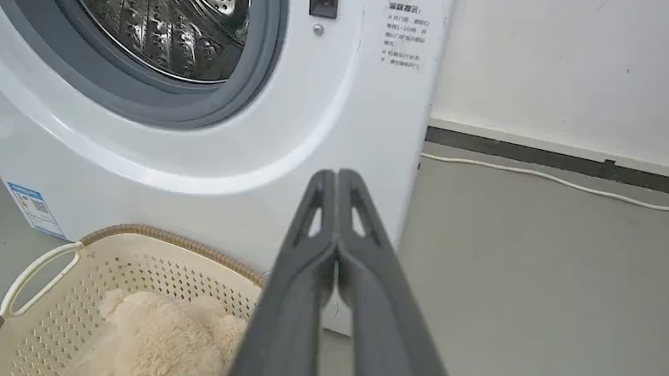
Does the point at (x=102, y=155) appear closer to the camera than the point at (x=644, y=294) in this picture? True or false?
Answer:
True
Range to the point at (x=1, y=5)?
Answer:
0.417m
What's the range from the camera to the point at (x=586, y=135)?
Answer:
0.861m
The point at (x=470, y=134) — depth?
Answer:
0.933m
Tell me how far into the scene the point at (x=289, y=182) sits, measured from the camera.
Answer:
0.427m
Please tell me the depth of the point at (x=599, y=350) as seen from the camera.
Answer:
0.638m
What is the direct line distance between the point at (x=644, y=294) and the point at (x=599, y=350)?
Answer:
0.157m
